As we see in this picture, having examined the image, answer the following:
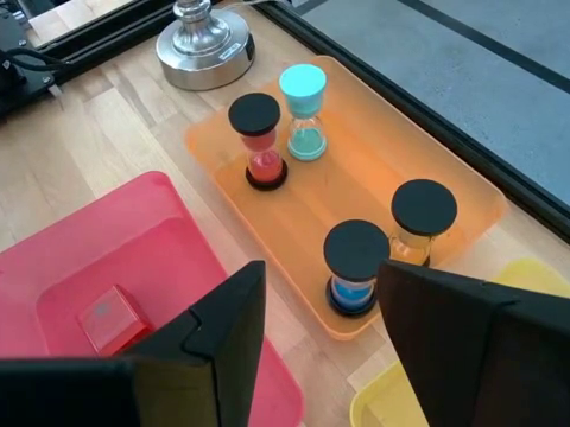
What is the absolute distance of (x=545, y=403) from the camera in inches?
1.80

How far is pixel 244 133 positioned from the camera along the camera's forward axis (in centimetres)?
34.0

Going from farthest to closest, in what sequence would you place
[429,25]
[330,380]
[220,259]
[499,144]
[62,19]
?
[429,25], [499,144], [62,19], [220,259], [330,380]

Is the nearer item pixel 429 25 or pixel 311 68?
pixel 311 68

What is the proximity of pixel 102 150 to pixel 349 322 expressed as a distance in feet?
1.18

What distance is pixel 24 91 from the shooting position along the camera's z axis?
1.678 feet

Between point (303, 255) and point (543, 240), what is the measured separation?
0.23 meters

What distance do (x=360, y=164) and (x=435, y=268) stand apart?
0.14 m

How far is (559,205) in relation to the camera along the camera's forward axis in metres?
0.36

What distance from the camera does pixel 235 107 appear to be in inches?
13.83

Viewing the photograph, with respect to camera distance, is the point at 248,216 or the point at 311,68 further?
the point at 248,216

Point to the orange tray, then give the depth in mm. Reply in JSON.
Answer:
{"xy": [458, 178], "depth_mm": 401}

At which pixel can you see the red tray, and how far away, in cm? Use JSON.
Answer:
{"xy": [54, 273], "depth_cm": 38.3}

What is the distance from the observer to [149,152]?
18.42 inches

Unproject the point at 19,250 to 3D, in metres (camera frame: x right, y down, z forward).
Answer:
(-0.237, 0.033, 0.346)

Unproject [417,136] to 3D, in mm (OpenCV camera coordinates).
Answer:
(141, -82, 407)

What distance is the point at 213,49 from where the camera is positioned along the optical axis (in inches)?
19.25

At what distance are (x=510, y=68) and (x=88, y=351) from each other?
1.82 meters

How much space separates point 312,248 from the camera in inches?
15.03
